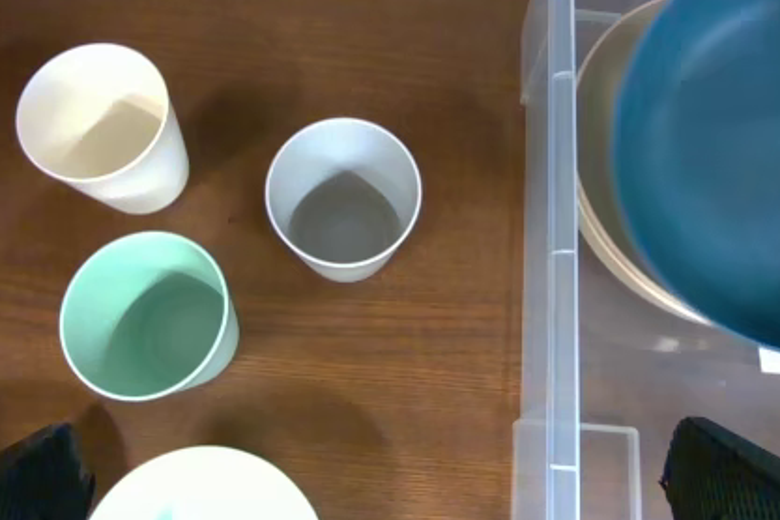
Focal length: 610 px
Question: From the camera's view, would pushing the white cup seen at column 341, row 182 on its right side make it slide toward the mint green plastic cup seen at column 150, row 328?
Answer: yes

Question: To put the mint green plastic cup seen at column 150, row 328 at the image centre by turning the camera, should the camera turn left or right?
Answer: left

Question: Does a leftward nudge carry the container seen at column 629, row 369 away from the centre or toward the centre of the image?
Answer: toward the centre

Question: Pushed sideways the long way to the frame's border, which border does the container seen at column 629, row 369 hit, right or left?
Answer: left

